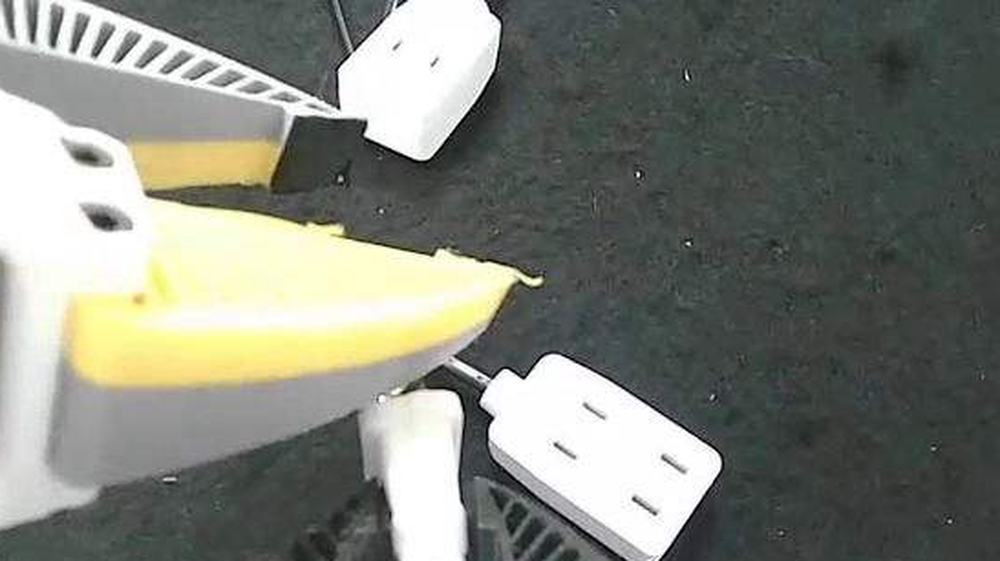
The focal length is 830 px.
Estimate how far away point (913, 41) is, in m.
0.263
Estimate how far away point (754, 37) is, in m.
0.261
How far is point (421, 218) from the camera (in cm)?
23.0
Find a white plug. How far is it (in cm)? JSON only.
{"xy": [419, 72], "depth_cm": 22.2}
